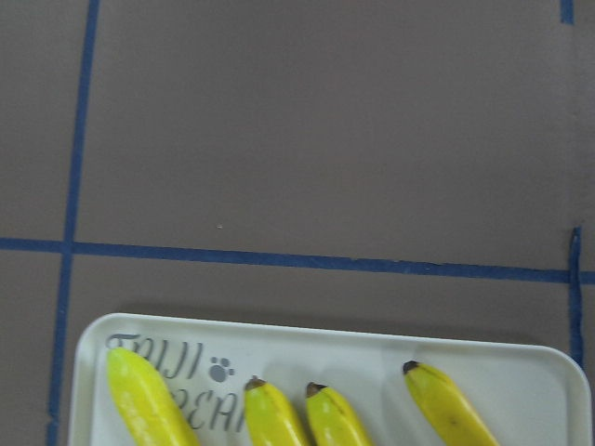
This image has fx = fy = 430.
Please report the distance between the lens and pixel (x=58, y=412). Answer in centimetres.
34.7 centimetres
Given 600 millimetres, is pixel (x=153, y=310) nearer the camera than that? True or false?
True
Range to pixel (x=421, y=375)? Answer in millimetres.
304 millimetres
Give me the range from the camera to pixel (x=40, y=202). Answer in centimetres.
36.9 centimetres
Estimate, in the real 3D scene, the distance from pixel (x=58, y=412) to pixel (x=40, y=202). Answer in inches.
6.9 inches
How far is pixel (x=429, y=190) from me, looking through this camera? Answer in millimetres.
344 millimetres
